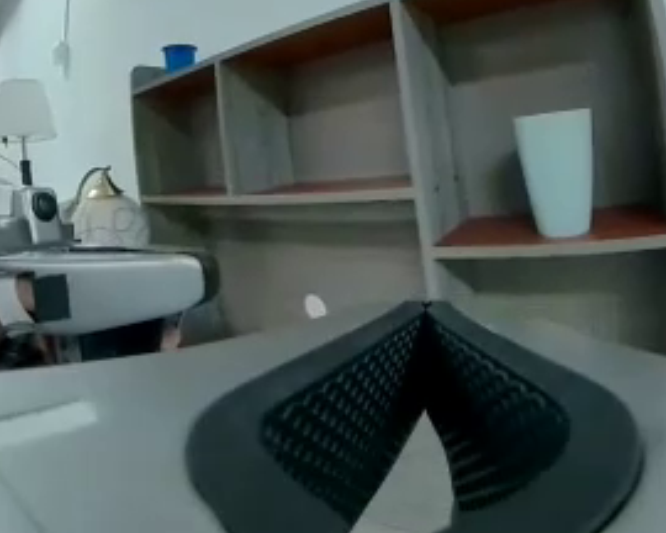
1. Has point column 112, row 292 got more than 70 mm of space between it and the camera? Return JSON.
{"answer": true}
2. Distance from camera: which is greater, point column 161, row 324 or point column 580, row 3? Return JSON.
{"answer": "point column 580, row 3"}
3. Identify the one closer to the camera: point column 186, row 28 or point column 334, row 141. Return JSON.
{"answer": "point column 334, row 141"}
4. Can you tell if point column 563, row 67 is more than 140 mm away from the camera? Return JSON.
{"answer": true}
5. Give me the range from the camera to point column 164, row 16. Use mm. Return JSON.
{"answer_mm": 801}
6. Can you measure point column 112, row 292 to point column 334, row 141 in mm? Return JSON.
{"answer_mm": 477}
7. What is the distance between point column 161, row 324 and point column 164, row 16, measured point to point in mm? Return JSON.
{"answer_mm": 941}
